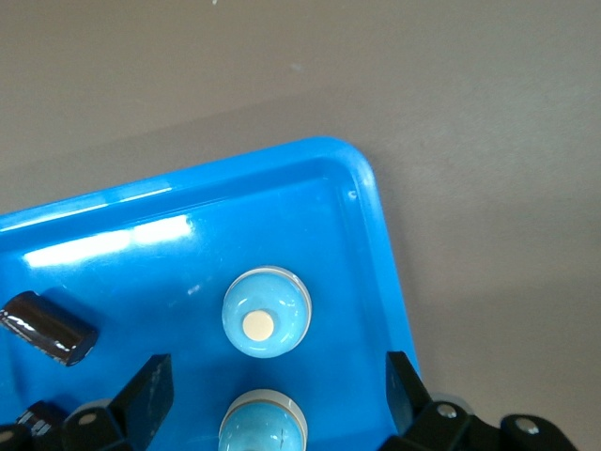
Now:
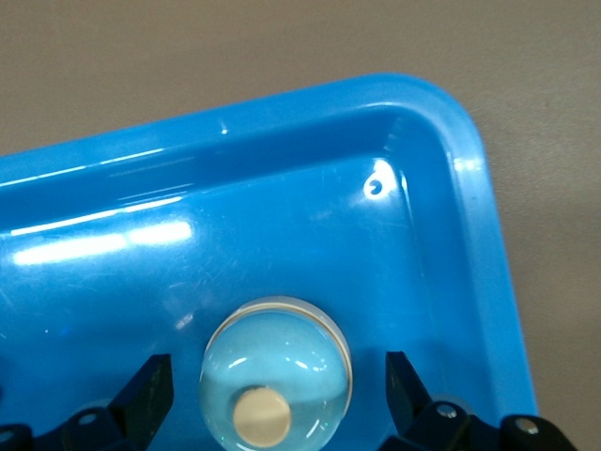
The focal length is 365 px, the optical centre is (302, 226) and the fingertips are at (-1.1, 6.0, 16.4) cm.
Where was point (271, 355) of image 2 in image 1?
[263, 295]
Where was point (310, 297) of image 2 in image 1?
[284, 265]
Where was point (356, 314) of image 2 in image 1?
[314, 275]
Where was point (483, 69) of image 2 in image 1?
[384, 124]
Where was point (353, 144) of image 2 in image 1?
[306, 175]
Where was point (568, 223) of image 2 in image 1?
[434, 216]
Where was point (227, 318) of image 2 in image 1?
[235, 279]
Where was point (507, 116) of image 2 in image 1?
[399, 152]
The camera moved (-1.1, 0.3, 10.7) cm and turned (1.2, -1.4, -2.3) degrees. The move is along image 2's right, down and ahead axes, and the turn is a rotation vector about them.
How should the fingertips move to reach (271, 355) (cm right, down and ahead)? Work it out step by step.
In image 1: (263, 295)
Lens distortion: small
With the camera's turn undone = (263, 295) rotated by (-1.2, 1.4, 2.3) degrees = (269, 301)
Disparity in y = 301 - 355 = -54 px
Pixels from centre = 301 - 226 = 75 px
Depth = (focal length × move down - pixels from centre × move ahead) / disparity = (365 × 0.3 - 75 × 10.7) / (-54) = (109.5 - 802.5) / (-54) = -693 / (-54) = 12.8 cm
Right of the camera = (x - centre x) × depth / focal length = (271 - 302) × 12.8 / 365 = -1.1 cm
Down from the camera = (y - centre y) × depth / focal length = (355 - 226) × 12.8 / 365 = 4.5 cm
From the fingertips = (right, down, depth) - fingertips = (-1.1, 4.5, 12.8) - (-1.1, 6.0, 16.4) = (0.0, -1.5, -3.6) cm
Between the fingers? no
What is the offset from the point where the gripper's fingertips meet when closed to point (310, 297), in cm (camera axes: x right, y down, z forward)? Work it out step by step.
In image 1: (284, 265)
Lens distortion: small
With the camera's turn undone = (284, 265) rotated by (-1.2, 1.4, 2.3) degrees = (291, 272)
Disparity in y = 272 - 297 = -25 px
Pixels from centre = 272 - 226 = 46 px
Depth = (focal length × move down - pixels from centre × move ahead) / disparity = (365 × 0.3 - 46 × 10.7) / (-25) = (109.5 - 492.2) / (-25) = -382.7 / (-25) = 15.3 cm
Right of the camera = (x - centre x) × depth / focal length = (310 - 302) × 15.3 / 365 = 0.3 cm
Down from the camera = (y - centre y) × depth / focal length = (297 - 226) × 15.3 / 365 = 3.0 cm
From the fingertips = (right, down, depth) - fingertips = (0.3, 3.0, 15.3) - (-1.1, 6.0, 16.4) = (1.4, -3.0, -1.1) cm
Between the fingers? no
